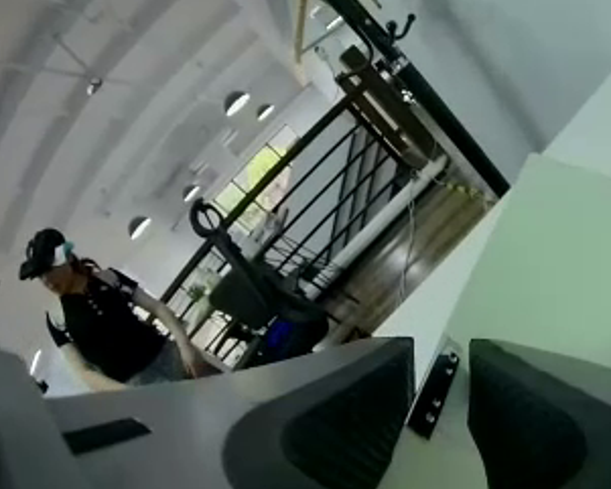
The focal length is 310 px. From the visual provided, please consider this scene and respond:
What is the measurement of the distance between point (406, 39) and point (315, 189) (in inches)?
74.50

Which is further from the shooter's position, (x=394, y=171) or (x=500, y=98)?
(x=394, y=171)

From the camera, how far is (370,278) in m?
2.218

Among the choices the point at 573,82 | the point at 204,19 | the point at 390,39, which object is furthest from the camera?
the point at 204,19

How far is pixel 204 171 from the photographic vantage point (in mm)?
6148

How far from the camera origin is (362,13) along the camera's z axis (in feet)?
1.849

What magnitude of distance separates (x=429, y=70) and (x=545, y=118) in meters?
0.538

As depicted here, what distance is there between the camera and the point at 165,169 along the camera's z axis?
6067 mm

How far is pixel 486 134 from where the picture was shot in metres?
0.968

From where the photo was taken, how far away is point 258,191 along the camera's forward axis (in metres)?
2.683

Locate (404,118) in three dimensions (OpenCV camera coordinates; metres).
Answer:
(0.736, -0.999, 2.224)

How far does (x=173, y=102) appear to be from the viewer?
5692 millimetres

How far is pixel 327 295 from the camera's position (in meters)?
2.581

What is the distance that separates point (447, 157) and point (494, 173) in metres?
1.833

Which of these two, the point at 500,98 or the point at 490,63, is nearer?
the point at 490,63

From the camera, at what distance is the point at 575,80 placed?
1.273 ft

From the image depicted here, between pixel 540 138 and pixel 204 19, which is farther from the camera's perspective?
pixel 204 19

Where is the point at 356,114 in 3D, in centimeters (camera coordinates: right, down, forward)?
(36.0, -104.5, 236.1)

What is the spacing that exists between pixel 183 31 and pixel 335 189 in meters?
4.330

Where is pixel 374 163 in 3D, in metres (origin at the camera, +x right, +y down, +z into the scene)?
(0.564, -0.695, 2.561)

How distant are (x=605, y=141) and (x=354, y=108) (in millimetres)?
2329

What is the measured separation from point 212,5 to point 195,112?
6.336 feet

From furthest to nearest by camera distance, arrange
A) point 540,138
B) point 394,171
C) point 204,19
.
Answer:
point 204,19 > point 394,171 > point 540,138
